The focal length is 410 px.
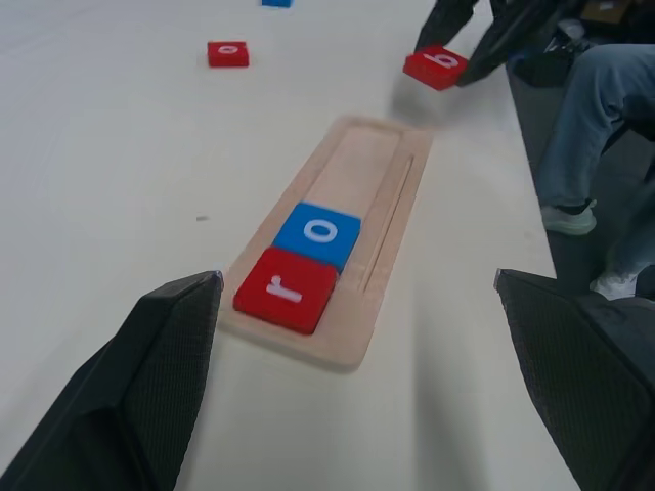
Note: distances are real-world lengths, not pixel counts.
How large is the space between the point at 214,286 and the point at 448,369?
90 millimetres

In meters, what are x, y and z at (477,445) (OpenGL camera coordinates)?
(0.047, -0.062, -0.126)

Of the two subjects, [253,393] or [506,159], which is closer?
[253,393]

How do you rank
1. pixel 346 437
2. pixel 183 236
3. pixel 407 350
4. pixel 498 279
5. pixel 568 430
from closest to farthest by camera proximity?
pixel 568 430, pixel 498 279, pixel 346 437, pixel 407 350, pixel 183 236

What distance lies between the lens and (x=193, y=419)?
83mm

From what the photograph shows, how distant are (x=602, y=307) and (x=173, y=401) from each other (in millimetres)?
79

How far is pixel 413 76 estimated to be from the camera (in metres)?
0.23

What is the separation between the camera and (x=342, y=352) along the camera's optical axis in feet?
0.46

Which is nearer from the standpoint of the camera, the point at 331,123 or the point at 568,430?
the point at 568,430

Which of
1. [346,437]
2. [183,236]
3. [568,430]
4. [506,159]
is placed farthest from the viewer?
[506,159]

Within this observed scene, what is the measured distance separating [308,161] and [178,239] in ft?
0.27

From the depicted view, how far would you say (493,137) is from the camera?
259 millimetres

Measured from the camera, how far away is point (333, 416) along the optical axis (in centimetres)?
12.9

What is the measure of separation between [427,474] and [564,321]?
0.07 meters

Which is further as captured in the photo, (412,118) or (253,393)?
(412,118)

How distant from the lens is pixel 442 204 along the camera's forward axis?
209 mm

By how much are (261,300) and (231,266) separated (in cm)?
2.6

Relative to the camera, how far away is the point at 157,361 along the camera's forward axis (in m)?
0.07

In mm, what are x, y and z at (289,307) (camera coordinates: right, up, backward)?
(-14, -21, -145)

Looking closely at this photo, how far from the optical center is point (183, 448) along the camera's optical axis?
0.08m

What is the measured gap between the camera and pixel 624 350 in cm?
6.3

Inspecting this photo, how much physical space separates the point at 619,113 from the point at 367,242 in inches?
40.34

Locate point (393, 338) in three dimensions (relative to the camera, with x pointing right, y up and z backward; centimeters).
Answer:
(2.4, -3.4, -15.1)
